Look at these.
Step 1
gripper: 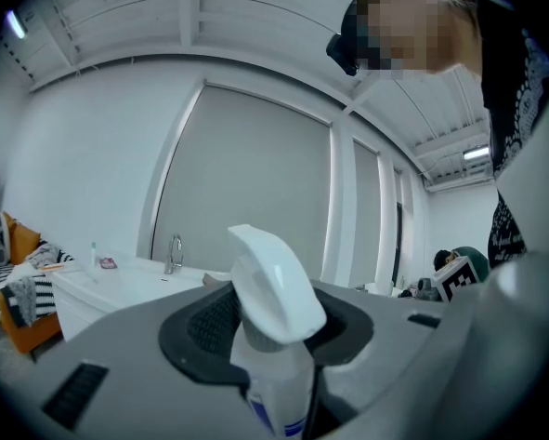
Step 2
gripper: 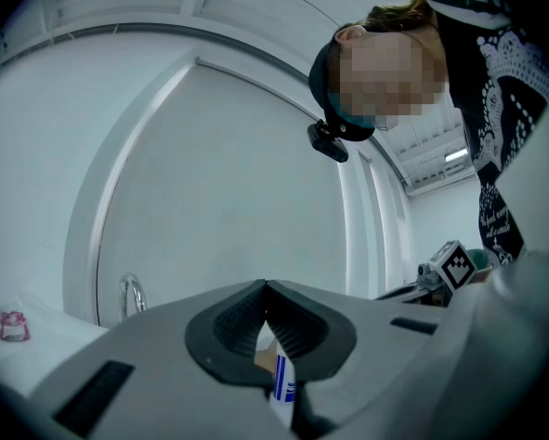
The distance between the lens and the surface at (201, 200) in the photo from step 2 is 2 feet.
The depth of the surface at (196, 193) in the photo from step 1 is 3 feet.
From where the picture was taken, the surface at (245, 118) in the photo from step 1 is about 4 feet away.
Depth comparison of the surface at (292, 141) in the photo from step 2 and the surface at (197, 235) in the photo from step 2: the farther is the surface at (292, 141) in the photo from step 2.
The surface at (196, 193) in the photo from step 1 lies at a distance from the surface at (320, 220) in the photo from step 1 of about 4 feet.
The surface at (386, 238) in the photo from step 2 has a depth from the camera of 6 feet.
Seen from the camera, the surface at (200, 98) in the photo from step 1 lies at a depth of 3 feet.
